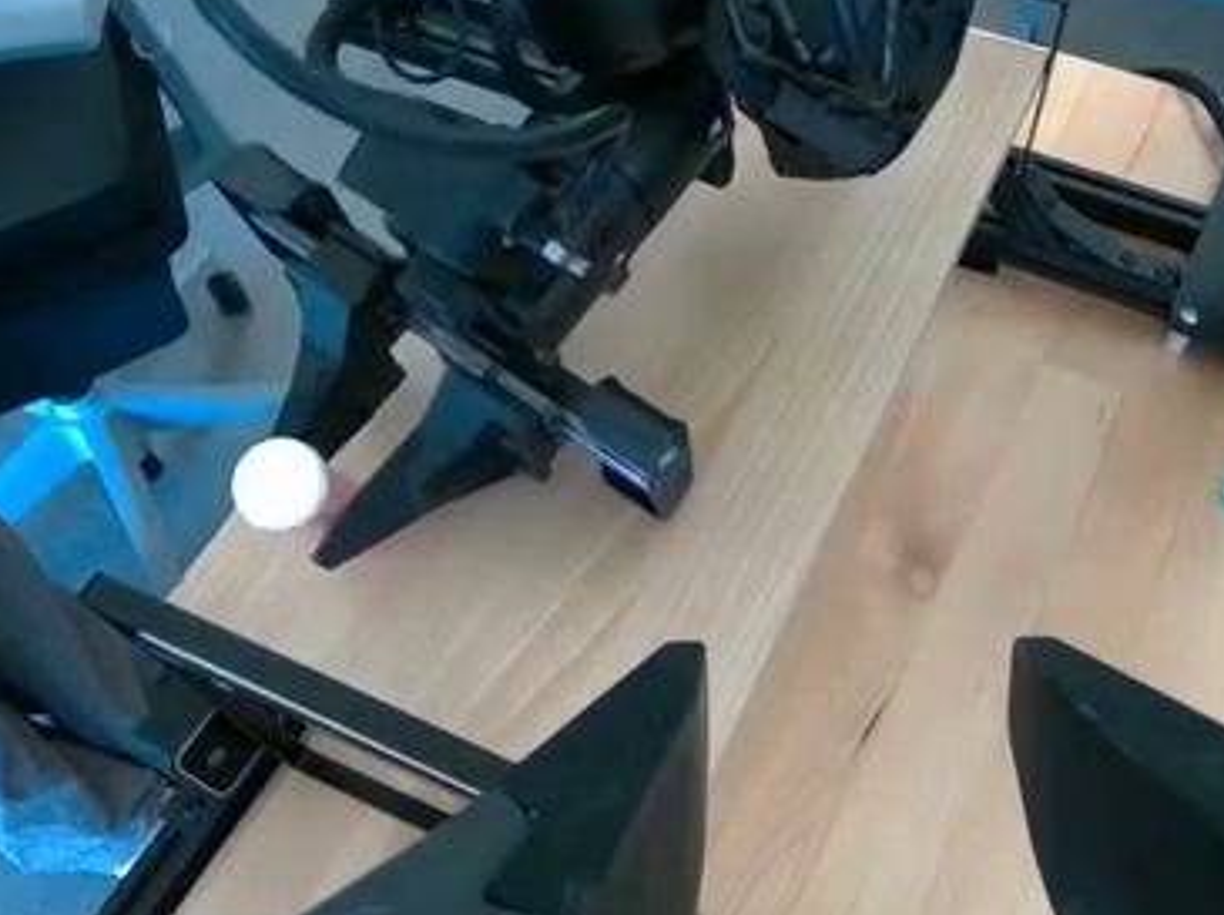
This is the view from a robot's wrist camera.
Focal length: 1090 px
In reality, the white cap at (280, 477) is 3 centimetres wide.
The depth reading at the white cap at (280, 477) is 33 centimetres.
